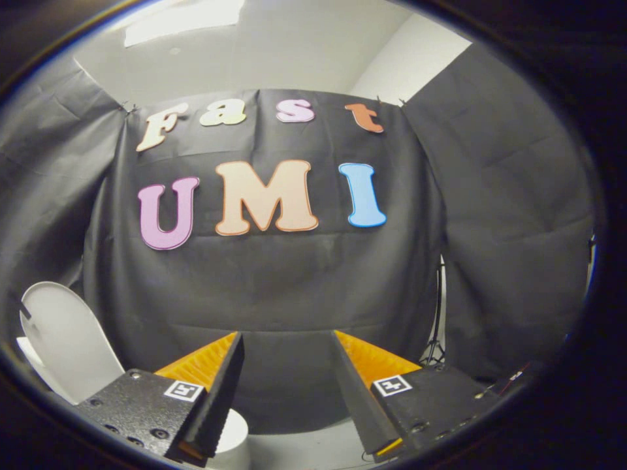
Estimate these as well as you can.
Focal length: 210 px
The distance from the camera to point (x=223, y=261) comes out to 25 inches.
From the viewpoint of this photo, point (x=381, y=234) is 30 inches away.
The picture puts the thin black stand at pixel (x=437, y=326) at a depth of 28 inches.
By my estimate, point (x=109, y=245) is 22 inches from the camera.
